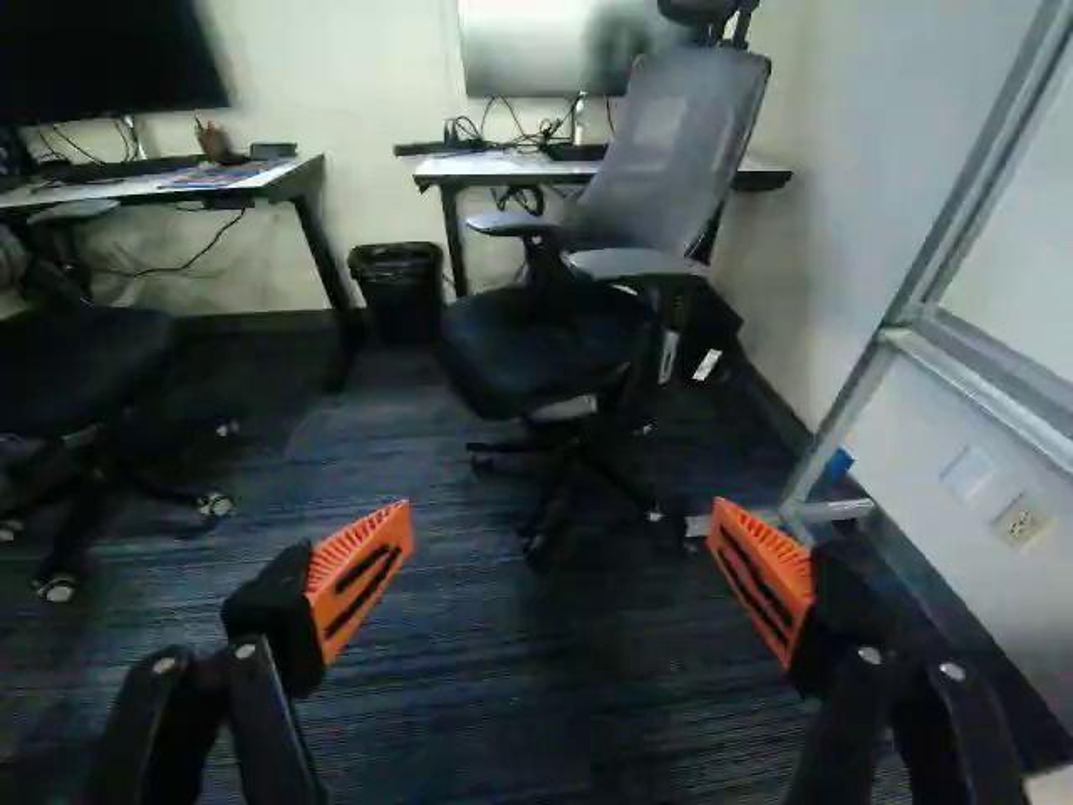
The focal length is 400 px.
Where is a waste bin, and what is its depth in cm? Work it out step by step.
Position in the image: (398, 301)
Opposite edges: (395, 244), (395, 342)
Apparent size = 342 - 244 = 98 px
Physical size ~ 43.6 cm
Distance from the camera = focal length * physical size / apparent size = 400 * 43.6 / 98 = 178.0 cm
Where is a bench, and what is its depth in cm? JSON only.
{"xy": [487, 168], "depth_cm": 131.1}
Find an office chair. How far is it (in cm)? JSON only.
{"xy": [674, 136], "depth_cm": 77.3}
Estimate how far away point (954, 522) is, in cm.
90.0
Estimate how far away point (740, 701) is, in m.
0.826
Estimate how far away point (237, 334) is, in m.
1.969
